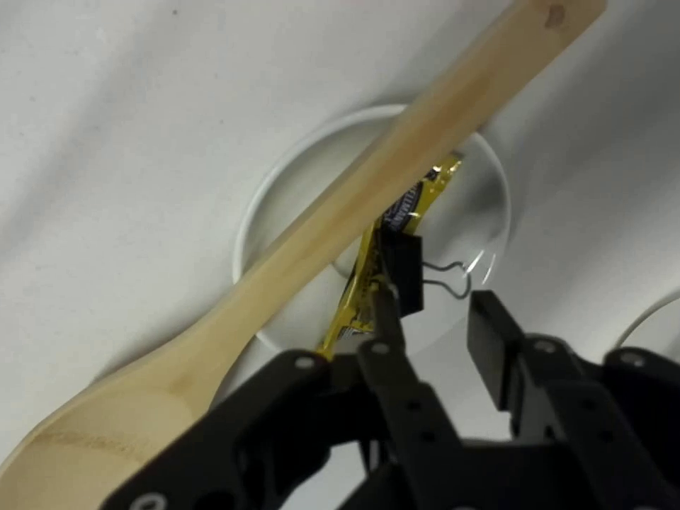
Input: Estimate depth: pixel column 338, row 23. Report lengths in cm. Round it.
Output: 18
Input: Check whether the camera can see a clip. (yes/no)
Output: Yes.
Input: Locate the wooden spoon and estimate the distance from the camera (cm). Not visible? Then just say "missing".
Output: column 318, row 234, 18 cm
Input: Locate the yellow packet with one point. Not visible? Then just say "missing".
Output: column 350, row 304
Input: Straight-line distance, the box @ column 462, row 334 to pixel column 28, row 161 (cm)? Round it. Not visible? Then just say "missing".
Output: missing
